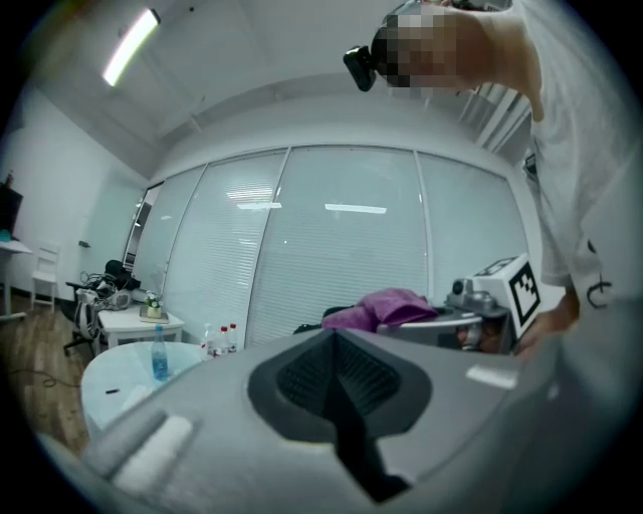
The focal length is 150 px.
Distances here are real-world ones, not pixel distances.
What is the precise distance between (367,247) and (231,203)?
3.946 ft

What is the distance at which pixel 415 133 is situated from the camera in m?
1.144

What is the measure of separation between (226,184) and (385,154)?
1514 millimetres

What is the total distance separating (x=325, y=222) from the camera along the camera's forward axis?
3.329ft

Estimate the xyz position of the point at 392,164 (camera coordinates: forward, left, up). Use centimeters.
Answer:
(108.6, -52.8, 76.4)

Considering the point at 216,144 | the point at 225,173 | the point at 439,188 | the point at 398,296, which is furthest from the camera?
the point at 216,144

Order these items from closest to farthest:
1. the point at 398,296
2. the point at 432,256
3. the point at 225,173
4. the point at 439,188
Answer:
the point at 398,296, the point at 432,256, the point at 439,188, the point at 225,173

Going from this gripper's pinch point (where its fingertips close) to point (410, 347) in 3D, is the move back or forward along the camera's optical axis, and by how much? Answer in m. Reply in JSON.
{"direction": "back", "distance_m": 0.037}

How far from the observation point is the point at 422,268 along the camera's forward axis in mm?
868

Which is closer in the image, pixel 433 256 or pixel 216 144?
pixel 433 256

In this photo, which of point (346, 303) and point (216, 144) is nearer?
point (346, 303)

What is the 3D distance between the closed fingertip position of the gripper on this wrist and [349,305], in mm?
802

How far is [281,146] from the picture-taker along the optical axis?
1249mm

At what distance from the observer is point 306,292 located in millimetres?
913

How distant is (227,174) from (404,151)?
1.738 m

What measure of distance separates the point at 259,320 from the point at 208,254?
72.5 centimetres

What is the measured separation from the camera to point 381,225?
967mm

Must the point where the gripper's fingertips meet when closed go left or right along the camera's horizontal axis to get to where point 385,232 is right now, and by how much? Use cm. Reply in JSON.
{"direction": "right", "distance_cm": 36.5}

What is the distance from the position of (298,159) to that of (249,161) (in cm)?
55.7

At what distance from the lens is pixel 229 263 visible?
1026 millimetres

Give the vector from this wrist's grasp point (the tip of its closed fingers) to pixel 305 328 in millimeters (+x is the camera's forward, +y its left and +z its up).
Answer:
(586, 117, -301)

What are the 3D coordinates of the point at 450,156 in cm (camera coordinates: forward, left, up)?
(103.1, -114.3, 94.1)

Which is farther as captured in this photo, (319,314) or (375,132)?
(375,132)

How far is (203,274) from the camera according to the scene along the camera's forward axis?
1.036m

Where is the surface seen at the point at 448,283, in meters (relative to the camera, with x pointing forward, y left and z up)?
(0.819, -0.772, -0.175)

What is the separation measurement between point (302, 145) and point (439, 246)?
55.96 inches

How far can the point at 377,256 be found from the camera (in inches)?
36.21
